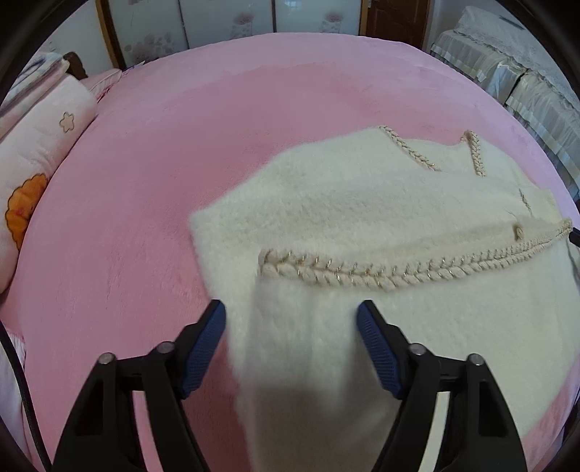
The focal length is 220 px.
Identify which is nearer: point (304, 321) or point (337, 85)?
point (304, 321)

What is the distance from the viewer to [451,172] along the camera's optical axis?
20.4 cm

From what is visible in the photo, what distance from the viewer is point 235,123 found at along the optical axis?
27.1 centimetres

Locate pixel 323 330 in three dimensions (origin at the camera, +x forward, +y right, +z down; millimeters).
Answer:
(127, 21, 50)

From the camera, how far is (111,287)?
0.160 metres

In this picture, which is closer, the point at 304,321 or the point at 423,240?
the point at 304,321

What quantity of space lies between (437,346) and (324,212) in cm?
13.0

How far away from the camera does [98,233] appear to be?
0.193m

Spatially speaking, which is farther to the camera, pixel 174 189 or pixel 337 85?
pixel 337 85

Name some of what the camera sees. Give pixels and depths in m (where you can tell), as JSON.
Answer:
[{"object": "pink bed", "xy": [144, 163], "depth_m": 0.246}, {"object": "cream fluffy jacket", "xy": [362, 217], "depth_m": 0.167}, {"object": "orange flower", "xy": [25, 206]}]

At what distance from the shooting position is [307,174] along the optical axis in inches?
7.77

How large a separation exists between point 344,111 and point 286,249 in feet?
0.820

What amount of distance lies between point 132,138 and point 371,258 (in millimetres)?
412

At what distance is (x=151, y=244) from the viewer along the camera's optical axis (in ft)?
0.593

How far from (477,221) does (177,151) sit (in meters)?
0.353

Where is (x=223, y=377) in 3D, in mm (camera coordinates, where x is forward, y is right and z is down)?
(127, -43, 87)

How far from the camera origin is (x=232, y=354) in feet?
0.430

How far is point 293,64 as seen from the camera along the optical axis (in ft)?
1.355
